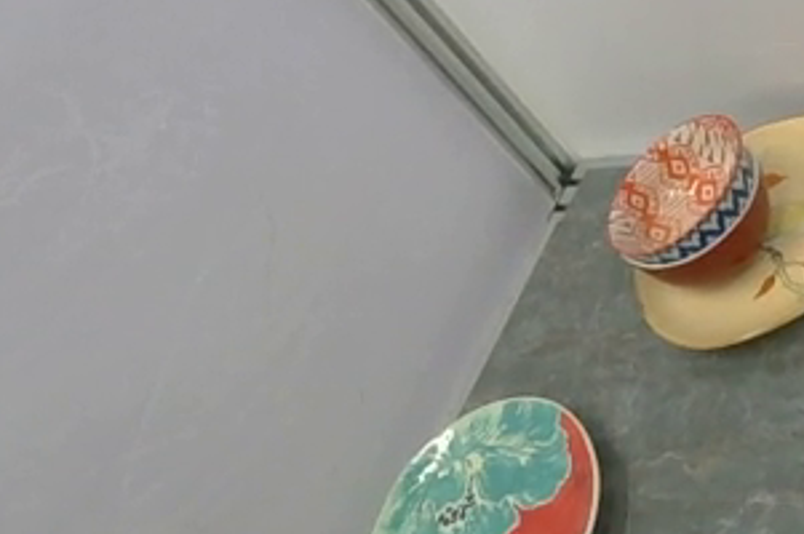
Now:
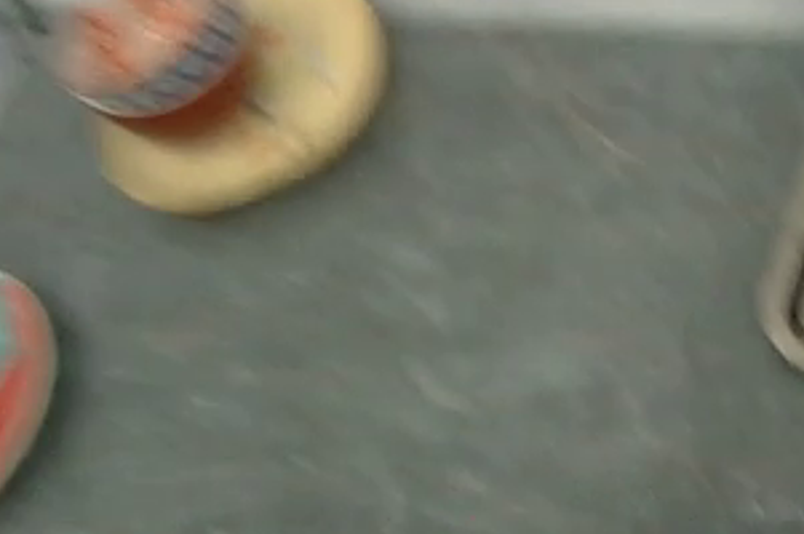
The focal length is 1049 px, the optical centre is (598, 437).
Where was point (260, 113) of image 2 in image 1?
[769, 253]
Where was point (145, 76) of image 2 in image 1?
[674, 234]
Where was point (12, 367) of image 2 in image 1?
[565, 485]
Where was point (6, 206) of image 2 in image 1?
[555, 343]
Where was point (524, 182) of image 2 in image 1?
out of view
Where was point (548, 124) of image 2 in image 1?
out of view
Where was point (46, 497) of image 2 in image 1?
out of view
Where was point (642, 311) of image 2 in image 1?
out of view
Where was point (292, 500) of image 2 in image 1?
out of view
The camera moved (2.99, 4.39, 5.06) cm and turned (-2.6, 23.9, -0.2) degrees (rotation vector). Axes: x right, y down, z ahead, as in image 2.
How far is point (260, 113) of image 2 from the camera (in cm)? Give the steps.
In image 1: (769, 253)
Lens distortion: small
Without the rotation = (769, 253) rotated by (2.6, -23.9, 0.2) degrees = (324, 198)
Parallax in y = 198 - 113 = 85 px
Pixels from centre = 198 - 437 = -239 px
Depth = (focal length * move down - pixels from centre * move ahead) / parallax = (1049 * 4.39 - (-239) * 5.06) / 85 = (4605.11 - (-1209.34)) / 85 = 5814.45 / 85 = 68.4 cm
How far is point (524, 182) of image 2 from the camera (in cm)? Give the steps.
In image 1: out of view, so can't triangulate
Depth by eye: about 61.6 cm
